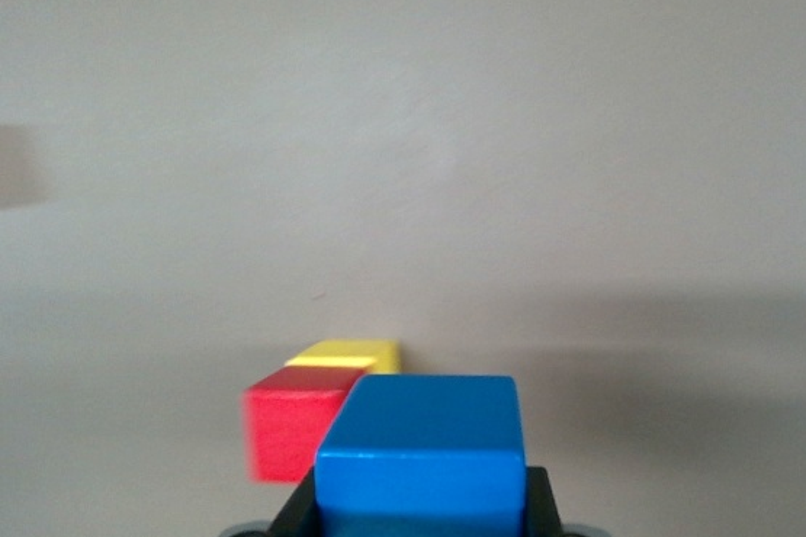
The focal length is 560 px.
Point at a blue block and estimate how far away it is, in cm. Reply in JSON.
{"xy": [423, 518], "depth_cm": 13.2}
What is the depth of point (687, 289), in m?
0.325
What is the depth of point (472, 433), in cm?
13.9
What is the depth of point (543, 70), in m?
0.317
